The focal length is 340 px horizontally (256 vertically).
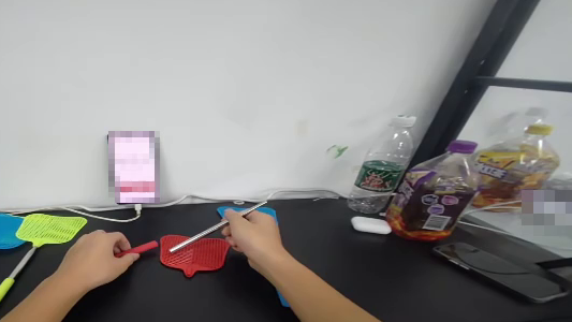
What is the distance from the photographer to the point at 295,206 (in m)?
0.747

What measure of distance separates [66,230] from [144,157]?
212 millimetres

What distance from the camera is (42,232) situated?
44.2 centimetres

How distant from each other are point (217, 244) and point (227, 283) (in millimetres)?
85

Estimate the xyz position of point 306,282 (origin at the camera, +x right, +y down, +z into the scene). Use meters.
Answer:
(0.025, 0.168, 0.368)

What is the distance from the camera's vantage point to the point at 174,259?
17.32 inches

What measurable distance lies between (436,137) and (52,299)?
2.501 ft

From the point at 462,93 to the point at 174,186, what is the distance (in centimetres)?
54.3

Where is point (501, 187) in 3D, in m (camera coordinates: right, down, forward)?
(0.378, 0.076, 0.812)

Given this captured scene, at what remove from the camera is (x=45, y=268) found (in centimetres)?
37.6

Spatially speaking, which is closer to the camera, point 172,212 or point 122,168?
point 122,168

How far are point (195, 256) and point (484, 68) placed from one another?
62.8cm

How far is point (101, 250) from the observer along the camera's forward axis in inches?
13.90

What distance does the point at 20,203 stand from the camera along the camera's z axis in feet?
1.641

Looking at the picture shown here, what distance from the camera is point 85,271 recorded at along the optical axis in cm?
31.7

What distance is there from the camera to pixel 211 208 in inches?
27.27

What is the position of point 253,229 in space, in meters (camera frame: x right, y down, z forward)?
(-0.036, 0.113, 0.438)

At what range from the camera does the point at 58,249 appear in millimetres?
422

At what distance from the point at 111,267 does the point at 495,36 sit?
2.427 feet
